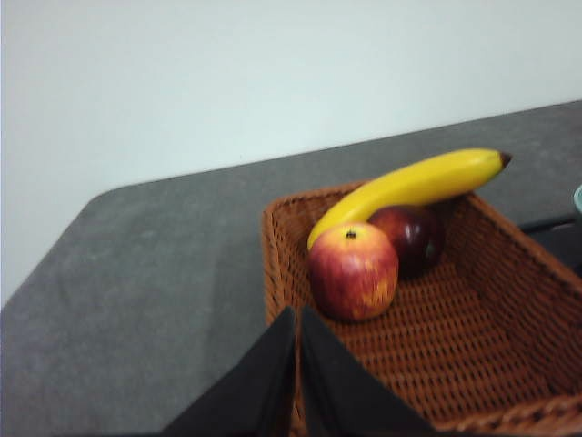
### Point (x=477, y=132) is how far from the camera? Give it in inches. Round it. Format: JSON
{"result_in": 27}

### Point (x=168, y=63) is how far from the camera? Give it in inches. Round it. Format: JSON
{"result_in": 24}

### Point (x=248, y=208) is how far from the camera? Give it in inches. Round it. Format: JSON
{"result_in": 22}

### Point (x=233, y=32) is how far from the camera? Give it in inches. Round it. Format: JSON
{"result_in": 24}

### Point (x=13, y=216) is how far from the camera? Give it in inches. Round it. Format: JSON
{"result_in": 27}

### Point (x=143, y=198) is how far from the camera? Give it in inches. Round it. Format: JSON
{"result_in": 26}

